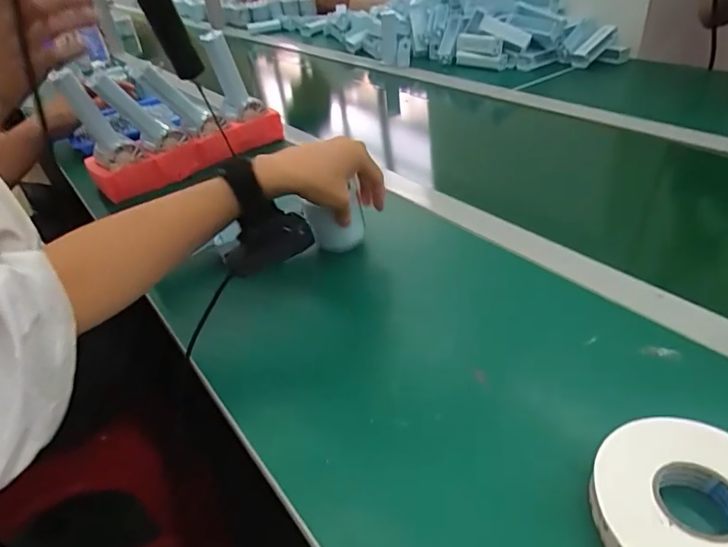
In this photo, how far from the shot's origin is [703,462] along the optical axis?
27.4 centimetres

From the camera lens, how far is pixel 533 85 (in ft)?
2.912

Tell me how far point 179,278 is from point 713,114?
78.9 centimetres

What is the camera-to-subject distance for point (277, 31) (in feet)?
4.881

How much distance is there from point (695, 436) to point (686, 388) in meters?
0.089

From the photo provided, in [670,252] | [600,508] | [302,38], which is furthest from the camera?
[302,38]

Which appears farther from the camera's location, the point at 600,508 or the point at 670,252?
the point at 670,252

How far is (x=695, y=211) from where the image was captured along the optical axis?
965 mm

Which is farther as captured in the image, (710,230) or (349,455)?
(710,230)

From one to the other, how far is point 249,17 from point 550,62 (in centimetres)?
104.5

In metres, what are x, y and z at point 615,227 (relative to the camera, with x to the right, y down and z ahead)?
(0.597, -0.110, 1.175)

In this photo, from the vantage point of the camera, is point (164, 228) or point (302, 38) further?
point (302, 38)

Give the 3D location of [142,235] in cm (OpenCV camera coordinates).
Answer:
(-18.0, -3.1, 40.3)

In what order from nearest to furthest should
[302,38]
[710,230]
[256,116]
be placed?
[256,116], [710,230], [302,38]

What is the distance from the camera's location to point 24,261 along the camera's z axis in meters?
0.329

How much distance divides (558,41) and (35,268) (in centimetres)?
97.8

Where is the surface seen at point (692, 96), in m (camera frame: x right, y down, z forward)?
(0.555, -0.299, 0.837)

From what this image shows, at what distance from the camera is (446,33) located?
1051 millimetres

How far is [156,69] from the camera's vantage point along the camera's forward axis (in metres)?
0.664

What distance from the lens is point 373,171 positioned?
457 mm

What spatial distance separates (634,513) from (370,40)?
3.709 ft

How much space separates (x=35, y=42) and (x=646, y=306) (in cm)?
63.3

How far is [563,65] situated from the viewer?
949 mm
